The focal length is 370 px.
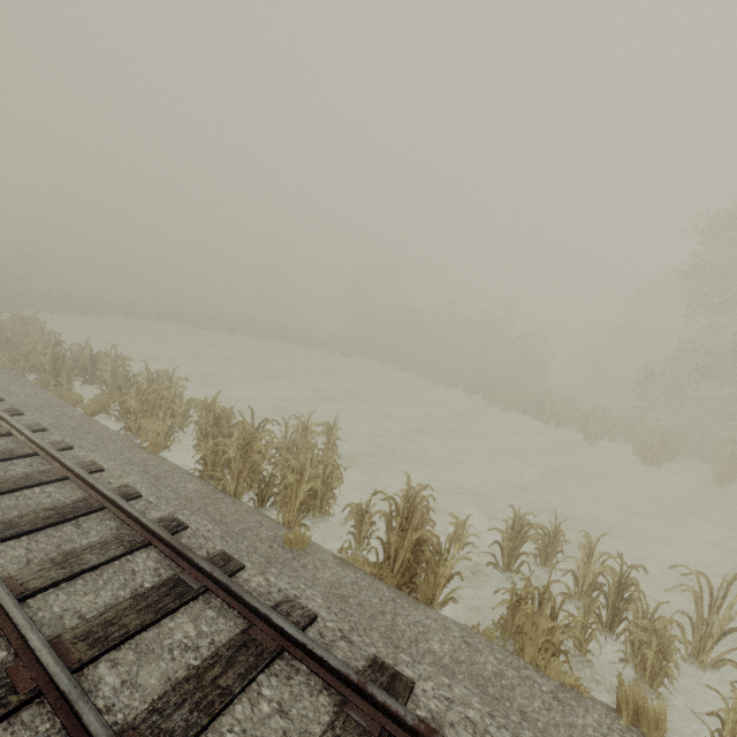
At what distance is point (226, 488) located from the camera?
754cm

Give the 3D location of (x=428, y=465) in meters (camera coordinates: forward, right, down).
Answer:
(12.59, 2.06, 3.32)

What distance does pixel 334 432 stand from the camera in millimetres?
10523

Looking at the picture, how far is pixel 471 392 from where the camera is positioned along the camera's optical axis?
84.4 feet

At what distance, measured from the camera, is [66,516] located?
5168 mm

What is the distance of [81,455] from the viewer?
703 cm

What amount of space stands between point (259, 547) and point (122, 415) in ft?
25.6

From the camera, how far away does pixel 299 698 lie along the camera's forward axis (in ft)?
11.0

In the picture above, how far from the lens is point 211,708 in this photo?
3.10 metres

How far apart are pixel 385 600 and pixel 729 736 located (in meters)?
3.78

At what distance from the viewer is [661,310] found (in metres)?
30.9

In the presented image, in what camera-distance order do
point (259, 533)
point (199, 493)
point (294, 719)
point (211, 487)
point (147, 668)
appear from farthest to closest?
1. point (211, 487)
2. point (199, 493)
3. point (259, 533)
4. point (147, 668)
5. point (294, 719)

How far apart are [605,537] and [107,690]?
10686 mm

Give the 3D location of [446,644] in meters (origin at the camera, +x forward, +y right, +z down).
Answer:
(4.38, 0.92, 3.27)

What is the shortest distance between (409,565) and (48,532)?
16.5 ft

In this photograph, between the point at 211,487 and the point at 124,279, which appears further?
the point at 124,279

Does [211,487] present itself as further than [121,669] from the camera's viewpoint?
Yes

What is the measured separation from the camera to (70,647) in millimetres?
3400

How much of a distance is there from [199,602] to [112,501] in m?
2.39

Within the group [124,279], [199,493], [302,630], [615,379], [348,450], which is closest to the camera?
[302,630]

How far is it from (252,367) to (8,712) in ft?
76.0

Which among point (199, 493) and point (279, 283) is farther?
point (279, 283)

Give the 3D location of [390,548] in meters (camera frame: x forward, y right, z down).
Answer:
(5.81, 0.35, 2.84)
